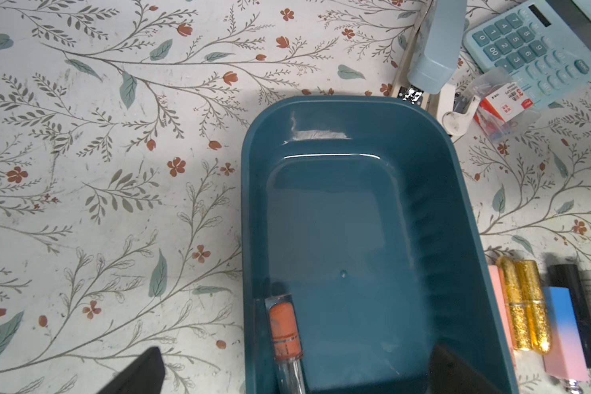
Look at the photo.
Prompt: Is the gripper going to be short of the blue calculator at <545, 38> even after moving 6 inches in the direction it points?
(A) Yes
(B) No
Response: A

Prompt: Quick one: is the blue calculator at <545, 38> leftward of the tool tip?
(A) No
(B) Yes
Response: A

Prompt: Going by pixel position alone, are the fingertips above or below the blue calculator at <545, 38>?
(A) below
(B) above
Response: A

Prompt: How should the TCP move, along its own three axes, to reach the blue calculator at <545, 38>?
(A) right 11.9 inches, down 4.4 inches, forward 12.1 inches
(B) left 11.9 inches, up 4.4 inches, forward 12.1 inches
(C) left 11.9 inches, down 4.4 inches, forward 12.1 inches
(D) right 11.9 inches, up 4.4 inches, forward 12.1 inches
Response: D

